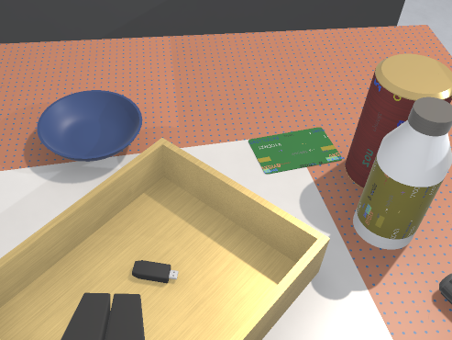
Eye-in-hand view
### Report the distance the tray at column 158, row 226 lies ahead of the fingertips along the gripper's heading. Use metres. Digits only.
0.367

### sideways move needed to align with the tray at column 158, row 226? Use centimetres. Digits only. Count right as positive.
1.5

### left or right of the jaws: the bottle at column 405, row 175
right

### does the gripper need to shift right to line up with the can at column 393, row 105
yes

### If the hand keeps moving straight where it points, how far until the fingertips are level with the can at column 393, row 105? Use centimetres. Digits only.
33.0

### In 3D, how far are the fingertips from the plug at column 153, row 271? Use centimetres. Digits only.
33.2

